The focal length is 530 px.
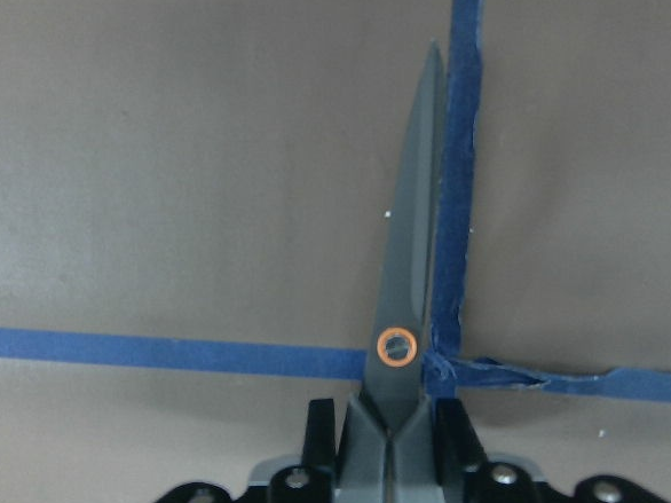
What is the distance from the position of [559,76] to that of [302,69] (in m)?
0.08

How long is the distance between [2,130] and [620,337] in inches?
8.11

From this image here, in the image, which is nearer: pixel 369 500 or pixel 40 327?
pixel 369 500

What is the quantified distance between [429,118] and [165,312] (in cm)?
10.3

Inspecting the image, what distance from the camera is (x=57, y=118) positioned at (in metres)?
0.17

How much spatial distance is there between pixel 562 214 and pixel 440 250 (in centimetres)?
3.9

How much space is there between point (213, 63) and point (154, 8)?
0.03 metres

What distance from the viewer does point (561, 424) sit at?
16.9 centimetres

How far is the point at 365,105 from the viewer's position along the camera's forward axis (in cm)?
16.0

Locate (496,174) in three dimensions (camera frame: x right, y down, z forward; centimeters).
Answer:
(4.9, -2.3, 16.0)

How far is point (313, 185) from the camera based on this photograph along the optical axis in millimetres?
165

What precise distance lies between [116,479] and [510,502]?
0.14 m

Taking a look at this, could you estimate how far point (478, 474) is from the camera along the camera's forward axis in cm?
11.6

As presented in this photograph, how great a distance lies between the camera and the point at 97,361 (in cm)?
17.8

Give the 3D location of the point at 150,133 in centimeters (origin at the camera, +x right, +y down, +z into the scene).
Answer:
(-5.8, -3.7, 16.7)

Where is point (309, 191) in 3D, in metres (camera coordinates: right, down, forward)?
(-0.008, -0.019, 0.165)

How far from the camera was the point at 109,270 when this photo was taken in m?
0.17

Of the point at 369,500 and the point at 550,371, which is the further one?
the point at 550,371

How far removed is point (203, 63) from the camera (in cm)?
16.2

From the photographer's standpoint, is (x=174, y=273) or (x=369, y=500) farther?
(x=174, y=273)

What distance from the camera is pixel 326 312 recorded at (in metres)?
0.17
